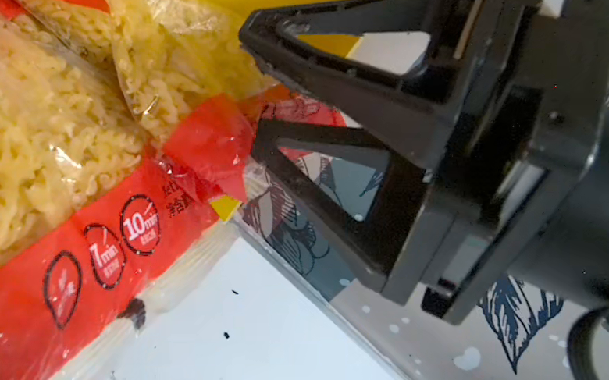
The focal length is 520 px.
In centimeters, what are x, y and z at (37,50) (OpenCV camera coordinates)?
(-10.9, -5.4, 19.4)

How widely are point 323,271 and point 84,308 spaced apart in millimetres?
429

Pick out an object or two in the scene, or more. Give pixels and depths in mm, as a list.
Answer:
- red bag [126, 15]: 219 mm
- bare desk [329, 340]: 479 mm

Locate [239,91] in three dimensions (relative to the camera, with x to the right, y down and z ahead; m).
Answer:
(-0.032, -0.044, 0.251)

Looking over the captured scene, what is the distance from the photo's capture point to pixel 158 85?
21.6 cm

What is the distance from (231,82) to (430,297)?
0.118 meters

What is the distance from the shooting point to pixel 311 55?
0.581ft

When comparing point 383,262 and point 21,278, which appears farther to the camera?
point 383,262

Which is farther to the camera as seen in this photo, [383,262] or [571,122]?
[383,262]

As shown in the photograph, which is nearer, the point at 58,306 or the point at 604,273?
the point at 58,306

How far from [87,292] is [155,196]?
5.3 cm

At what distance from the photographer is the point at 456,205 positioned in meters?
0.171

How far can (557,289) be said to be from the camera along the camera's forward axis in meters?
0.188

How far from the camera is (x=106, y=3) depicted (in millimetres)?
214

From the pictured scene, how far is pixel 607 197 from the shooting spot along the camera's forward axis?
17.3 centimetres

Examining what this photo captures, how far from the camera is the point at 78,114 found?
0.610ft

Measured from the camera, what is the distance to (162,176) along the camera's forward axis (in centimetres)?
20.8

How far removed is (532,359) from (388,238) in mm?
375
